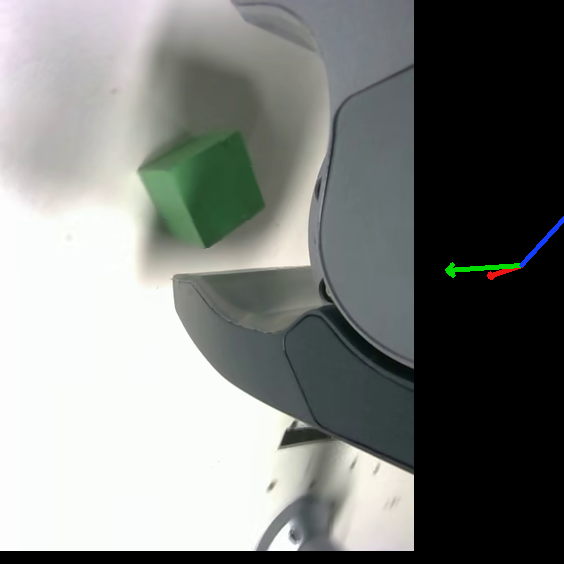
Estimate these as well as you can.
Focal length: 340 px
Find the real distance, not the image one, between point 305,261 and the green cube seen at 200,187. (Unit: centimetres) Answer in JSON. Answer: {"answer_cm": 13.3}
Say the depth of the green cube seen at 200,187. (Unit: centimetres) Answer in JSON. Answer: {"answer_cm": 14.7}
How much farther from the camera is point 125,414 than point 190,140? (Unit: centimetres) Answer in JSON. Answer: {"answer_cm": 2.7}
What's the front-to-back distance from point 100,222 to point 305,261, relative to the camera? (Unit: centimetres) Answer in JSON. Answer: {"answer_cm": 8.5}
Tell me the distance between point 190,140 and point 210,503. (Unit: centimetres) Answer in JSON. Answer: {"answer_cm": 27.3}
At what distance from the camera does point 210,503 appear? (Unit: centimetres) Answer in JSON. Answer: {"answer_cm": 27.1}
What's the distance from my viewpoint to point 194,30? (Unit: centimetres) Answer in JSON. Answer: {"answer_cm": 16.6}
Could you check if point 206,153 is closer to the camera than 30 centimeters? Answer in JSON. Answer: {"answer": true}
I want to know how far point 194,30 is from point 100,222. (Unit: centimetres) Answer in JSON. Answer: {"answer_cm": 10.7}
